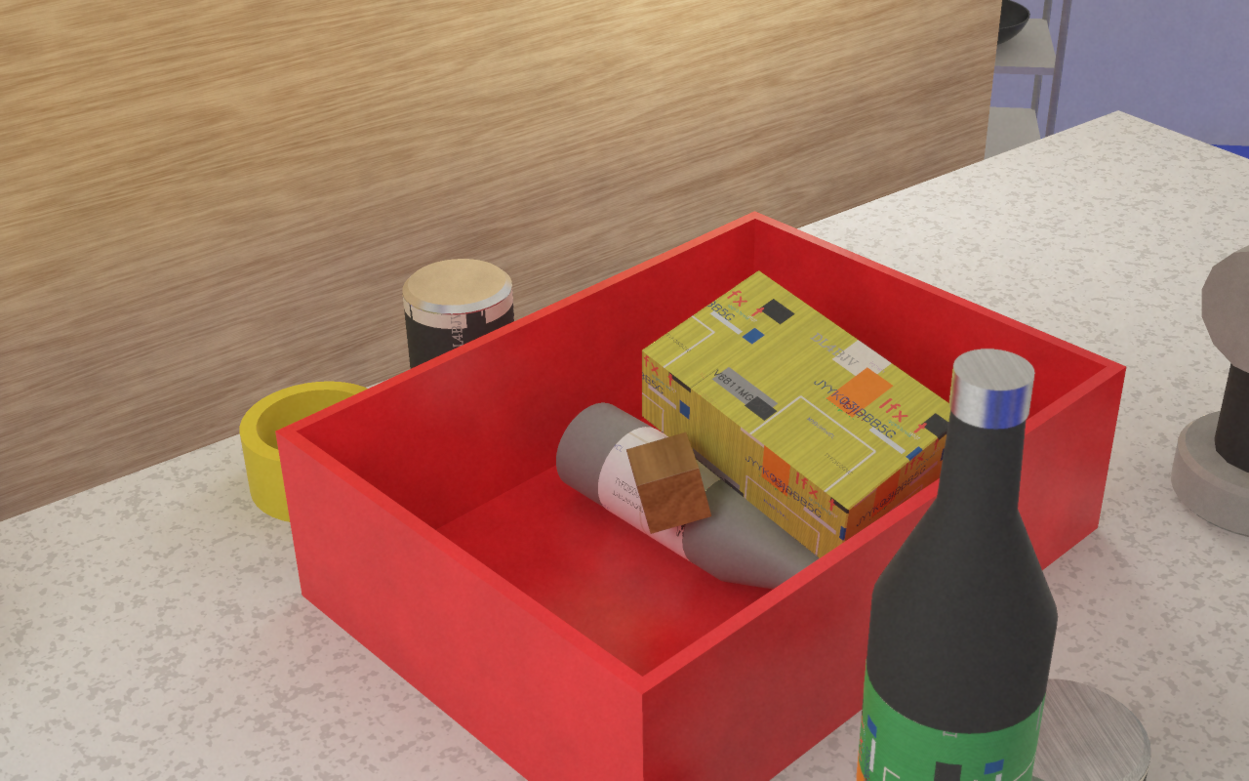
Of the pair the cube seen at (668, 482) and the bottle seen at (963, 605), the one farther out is the cube.
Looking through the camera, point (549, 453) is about forty-two inches away.
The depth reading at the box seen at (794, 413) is thirty-five inches.
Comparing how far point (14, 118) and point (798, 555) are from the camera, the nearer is point (798, 555).
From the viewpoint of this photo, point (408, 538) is thirty-two inches away.
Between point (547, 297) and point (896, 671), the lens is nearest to point (896, 671).
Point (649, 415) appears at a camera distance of thirty-eight inches.
